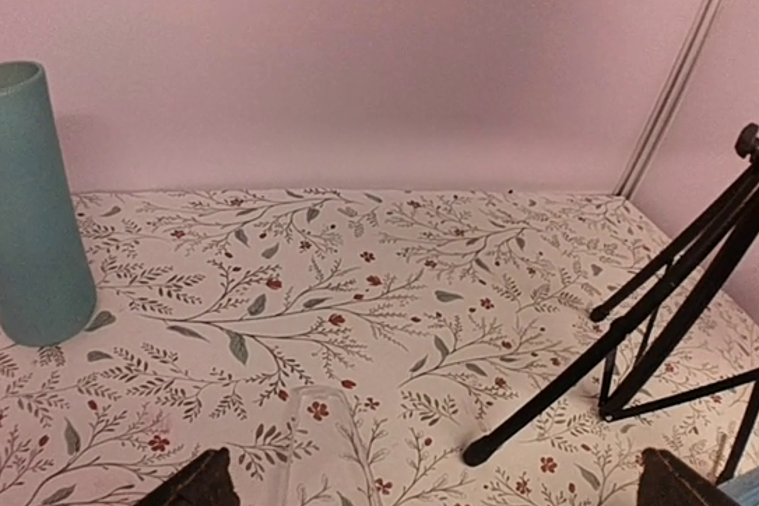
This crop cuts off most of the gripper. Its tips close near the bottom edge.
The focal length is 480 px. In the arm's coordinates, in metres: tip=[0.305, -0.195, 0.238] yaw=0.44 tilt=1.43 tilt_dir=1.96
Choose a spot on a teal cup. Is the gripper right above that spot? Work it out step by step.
Teal cup: at (42, 283)
Where the gripper would land: below the image
Gap right in the image ≈ -0.257 m
Gap up in the image ≈ 0.161 m
Image right, in the arm's axes = (cos(yaw), sin(yaw)) = (cos(0.44), sin(0.44)) = (0.905, 0.426)
Image up, in the arm's axes = (-sin(yaw), cos(yaw)) = (-0.426, 0.905)
Move = gap right × image right + gap up × image up = -0.257 × (0.905, 0.426) + 0.161 × (-0.426, 0.905) = (-0.301, 0.036) m
Target = tip + move = (0.305, -0.195) + (-0.301, 0.036) = (0.004, -0.159) m
Distance to move = √((-0.301)² + 0.036²) = 0.303 m
Lined up (within 0.02 m)? 0.303 ≥ 0.02, so no
